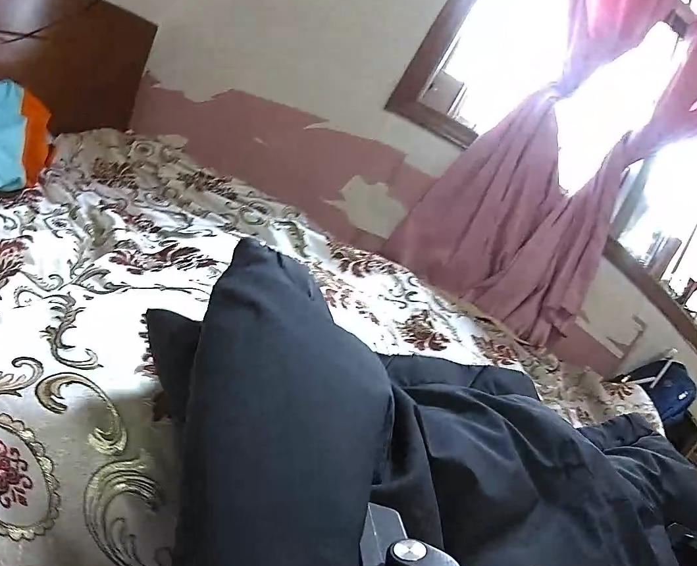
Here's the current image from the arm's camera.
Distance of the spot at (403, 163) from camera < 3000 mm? yes
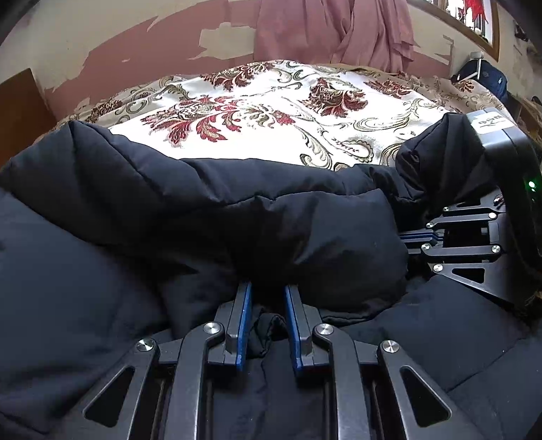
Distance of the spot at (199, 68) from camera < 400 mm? no
